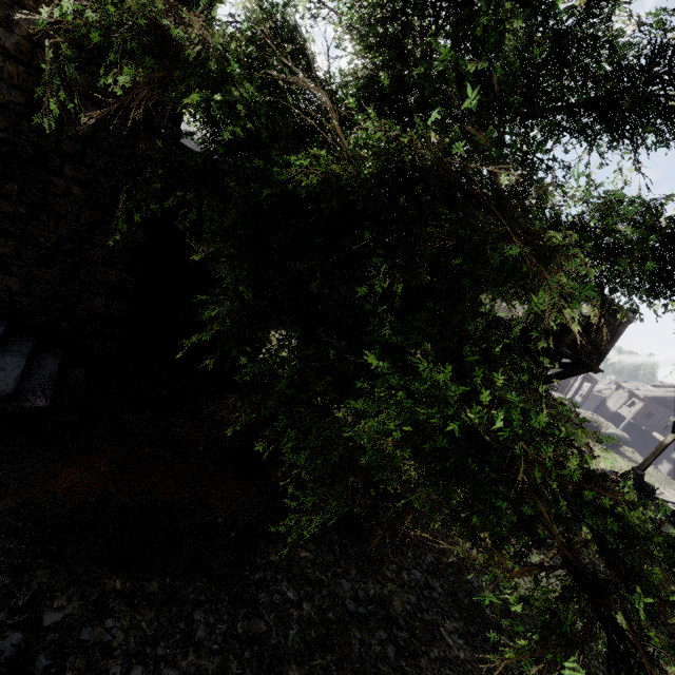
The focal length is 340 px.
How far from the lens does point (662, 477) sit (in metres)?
33.7

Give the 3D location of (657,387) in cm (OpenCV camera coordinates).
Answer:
(3877, 607, 4088)

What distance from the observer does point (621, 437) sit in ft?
110

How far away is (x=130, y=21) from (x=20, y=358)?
7.52 meters

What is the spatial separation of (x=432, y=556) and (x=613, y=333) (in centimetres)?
1348

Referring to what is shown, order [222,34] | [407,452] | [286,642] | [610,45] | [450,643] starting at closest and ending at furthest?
1. [407,452]
2. [222,34]
3. [610,45]
4. [286,642]
5. [450,643]

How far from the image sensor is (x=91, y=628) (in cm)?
450

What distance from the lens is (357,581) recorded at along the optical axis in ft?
23.7

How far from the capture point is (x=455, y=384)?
1864 millimetres

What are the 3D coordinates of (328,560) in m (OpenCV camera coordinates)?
(-0.19, 4.82, 7.30)

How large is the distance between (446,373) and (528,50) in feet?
13.7

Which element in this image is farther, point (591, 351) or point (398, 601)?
point (591, 351)

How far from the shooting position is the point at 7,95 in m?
6.26

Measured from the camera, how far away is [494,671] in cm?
689

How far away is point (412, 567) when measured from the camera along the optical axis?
8375 millimetres

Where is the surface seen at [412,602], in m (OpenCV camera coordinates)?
(1.66, 5.84, 7.43)

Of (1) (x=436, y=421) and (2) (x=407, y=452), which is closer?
(2) (x=407, y=452)

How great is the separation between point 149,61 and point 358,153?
2155 millimetres

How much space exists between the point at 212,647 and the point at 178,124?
9.88 metres

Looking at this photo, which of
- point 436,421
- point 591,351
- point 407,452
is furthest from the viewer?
point 591,351

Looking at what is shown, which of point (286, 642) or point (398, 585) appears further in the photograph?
point (398, 585)

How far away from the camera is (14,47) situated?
6.02 m

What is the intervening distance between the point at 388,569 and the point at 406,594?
60 centimetres
